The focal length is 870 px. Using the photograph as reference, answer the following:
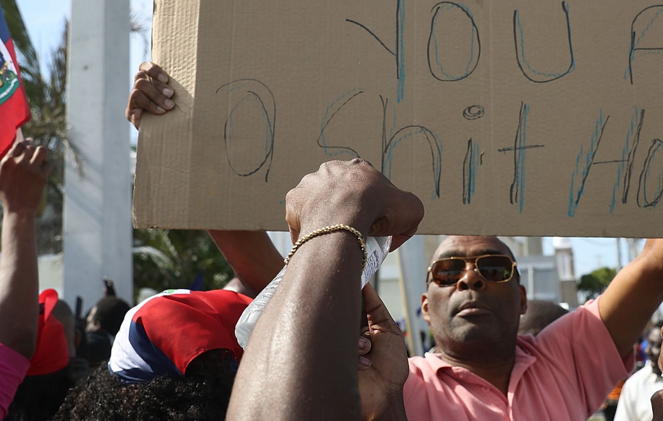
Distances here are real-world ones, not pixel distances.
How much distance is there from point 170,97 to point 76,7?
6960 mm

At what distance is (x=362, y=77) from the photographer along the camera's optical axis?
6.47 ft

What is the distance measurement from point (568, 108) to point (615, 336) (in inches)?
36.8

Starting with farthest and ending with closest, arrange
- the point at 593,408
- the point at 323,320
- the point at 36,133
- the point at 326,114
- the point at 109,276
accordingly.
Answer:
1. the point at 36,133
2. the point at 109,276
3. the point at 593,408
4. the point at 326,114
5. the point at 323,320

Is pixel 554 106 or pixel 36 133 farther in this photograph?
pixel 36 133

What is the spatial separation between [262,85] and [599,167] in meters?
0.81

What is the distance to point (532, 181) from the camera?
2.01m

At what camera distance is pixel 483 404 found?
2.54 meters

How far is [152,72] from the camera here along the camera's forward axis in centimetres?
188

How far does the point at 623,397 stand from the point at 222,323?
4.17 meters

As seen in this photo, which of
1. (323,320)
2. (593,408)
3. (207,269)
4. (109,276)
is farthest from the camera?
(207,269)

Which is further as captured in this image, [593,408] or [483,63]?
[593,408]

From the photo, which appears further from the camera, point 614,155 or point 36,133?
point 36,133

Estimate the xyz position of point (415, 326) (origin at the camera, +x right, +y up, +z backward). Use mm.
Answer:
(709, -979, -7321)

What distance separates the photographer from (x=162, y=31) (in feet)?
6.31

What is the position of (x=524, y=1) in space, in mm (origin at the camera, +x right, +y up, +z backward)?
(455, 491, -2065)

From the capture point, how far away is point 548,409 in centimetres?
255

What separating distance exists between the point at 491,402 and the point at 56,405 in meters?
1.51

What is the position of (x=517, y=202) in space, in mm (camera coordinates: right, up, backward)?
(429, 19, -2002)

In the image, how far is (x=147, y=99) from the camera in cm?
187

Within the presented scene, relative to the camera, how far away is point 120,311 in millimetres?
5954

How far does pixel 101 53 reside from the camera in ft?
27.2

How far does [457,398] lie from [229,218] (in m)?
1.05
